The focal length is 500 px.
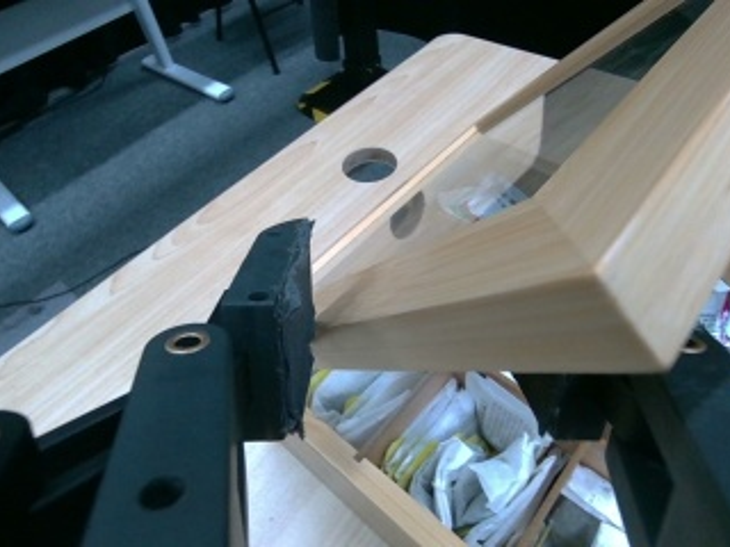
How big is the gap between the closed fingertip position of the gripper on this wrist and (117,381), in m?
0.288

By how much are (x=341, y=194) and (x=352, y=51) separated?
1.201 meters

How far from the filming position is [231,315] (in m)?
0.081

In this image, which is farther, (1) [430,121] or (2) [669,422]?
(1) [430,121]

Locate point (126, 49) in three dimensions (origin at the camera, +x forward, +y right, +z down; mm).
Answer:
(2051, -994, -939)

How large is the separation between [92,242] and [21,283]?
0.661ft

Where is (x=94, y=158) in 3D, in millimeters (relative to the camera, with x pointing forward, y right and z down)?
(1641, -900, -384)

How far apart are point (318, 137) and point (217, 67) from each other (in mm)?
1699

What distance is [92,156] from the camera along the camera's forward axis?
164.8 cm

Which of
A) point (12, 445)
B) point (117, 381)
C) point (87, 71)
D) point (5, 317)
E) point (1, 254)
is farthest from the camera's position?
point (87, 71)

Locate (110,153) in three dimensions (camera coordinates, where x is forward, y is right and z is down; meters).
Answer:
(1.645, -0.849, -0.400)

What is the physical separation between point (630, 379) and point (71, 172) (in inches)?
73.14

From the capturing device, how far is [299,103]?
1.656 metres

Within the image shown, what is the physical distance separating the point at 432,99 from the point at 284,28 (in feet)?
6.075

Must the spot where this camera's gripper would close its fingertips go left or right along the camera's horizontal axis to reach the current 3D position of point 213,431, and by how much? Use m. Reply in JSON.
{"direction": "left", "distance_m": 0.029}

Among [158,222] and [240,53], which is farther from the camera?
[240,53]

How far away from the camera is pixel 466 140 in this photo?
1.069 ft

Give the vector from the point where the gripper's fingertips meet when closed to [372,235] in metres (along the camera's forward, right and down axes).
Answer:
(0.176, -0.006, -0.028)

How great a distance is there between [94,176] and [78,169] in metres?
0.082

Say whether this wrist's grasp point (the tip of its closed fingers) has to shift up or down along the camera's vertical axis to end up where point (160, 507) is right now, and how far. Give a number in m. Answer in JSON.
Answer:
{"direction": "down", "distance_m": 0.018}

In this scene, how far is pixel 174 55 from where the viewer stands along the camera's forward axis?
2047mm

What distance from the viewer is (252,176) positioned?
45.5cm

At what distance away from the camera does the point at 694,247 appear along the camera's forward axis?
0.188ft

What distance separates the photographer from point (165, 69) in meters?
1.886

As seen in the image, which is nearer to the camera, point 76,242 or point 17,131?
point 76,242

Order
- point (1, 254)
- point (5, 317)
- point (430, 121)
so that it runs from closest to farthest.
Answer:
point (430, 121) → point (5, 317) → point (1, 254)

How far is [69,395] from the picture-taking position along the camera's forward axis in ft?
1.071
